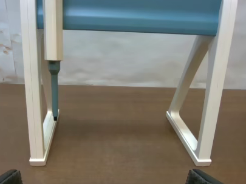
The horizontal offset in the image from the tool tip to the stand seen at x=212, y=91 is 0.15 m right.
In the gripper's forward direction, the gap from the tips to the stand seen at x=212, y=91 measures 0.20 m.
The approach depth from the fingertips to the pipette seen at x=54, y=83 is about 0.31 m.
